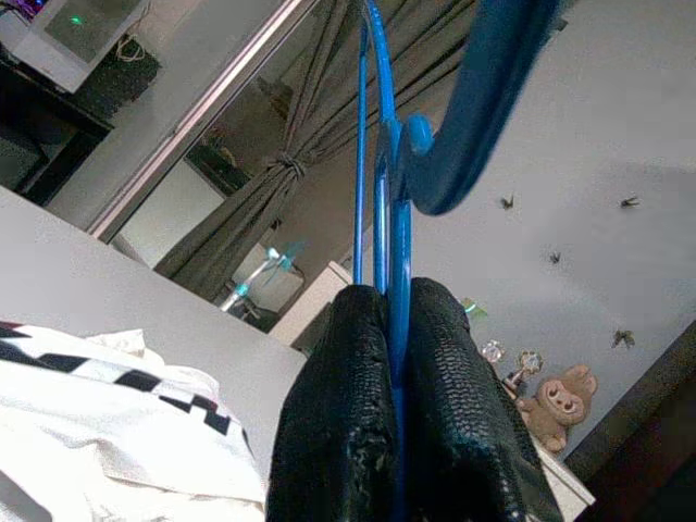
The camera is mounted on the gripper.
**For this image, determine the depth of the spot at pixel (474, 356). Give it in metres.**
0.070 m

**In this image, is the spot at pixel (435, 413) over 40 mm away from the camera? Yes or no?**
yes

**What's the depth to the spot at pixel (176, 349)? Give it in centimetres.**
54.0 cm

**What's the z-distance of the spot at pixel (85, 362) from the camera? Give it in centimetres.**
32.9 cm

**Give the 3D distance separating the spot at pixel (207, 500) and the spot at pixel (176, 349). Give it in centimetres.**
26.3 cm

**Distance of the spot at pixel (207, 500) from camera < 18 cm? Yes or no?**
no

